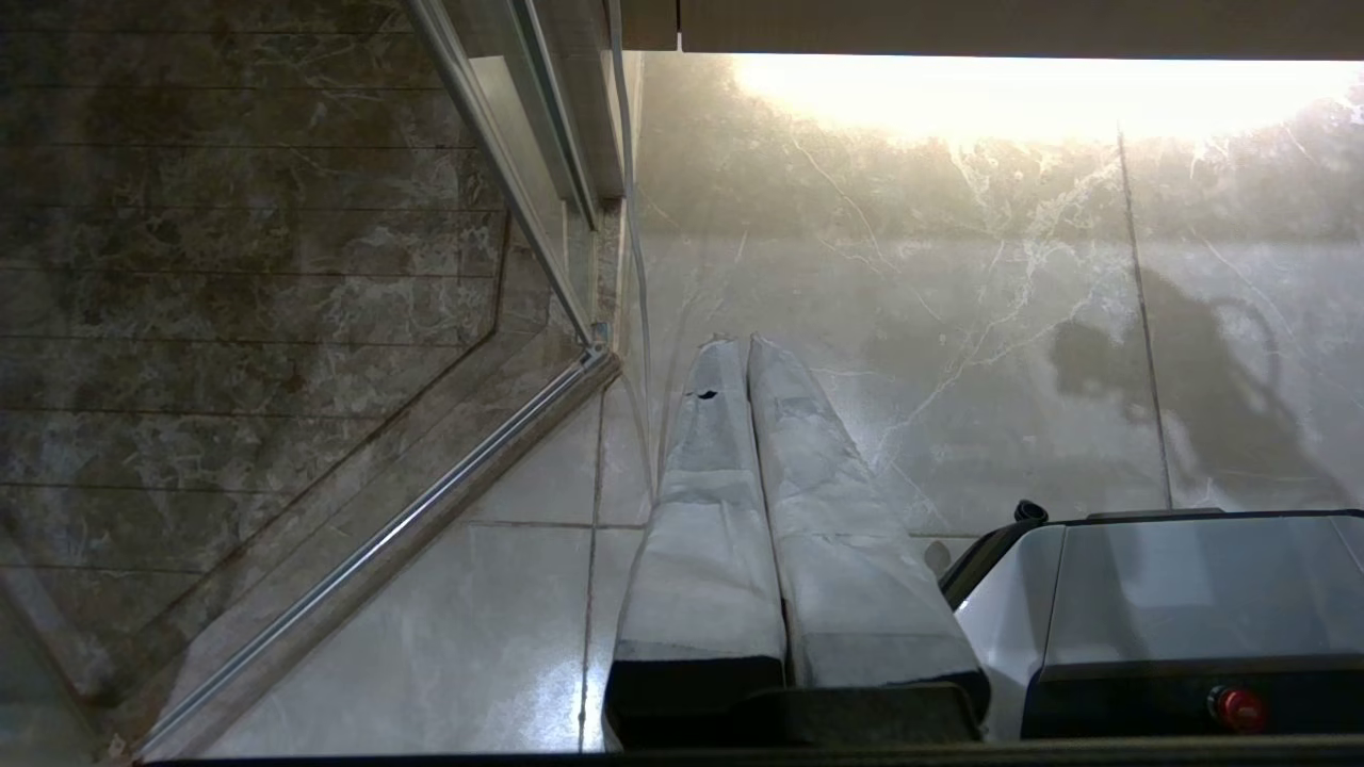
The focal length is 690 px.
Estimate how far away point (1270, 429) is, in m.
0.69
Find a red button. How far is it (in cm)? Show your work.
Location: (1238, 706)
Edge pixels: (1214, 706), (1266, 715)
Apparent span = √((1266 - 1214)² + (715 - 706)²) = 53 px
Physical span ≈ 3.0 cm
Distance from the camera = focal length · physical span / apparent span = 690 · 3.0 / 53 = 39.1 cm
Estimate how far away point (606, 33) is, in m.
0.54
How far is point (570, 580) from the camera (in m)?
0.65
